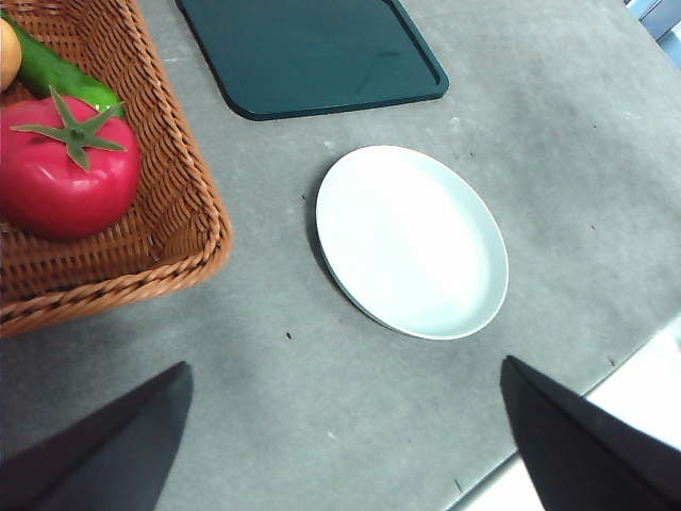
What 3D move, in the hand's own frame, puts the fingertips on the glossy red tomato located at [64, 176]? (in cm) left: 14.9, up: 2.1, forward: 14.6
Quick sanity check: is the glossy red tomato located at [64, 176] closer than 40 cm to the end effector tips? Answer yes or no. Yes
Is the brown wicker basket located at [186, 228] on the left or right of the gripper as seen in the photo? left
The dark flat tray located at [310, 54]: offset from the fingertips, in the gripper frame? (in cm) left: 3.9, up: 9.0, forward: 41.9
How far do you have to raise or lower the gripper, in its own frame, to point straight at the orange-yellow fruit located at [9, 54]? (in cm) up: 8.3
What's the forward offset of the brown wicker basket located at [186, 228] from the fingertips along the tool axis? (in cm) 18.3
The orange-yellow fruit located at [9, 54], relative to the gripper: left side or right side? left
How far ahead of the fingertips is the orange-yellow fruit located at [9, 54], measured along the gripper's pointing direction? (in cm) 21.7
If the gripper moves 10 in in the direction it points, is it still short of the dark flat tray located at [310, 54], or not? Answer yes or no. Yes
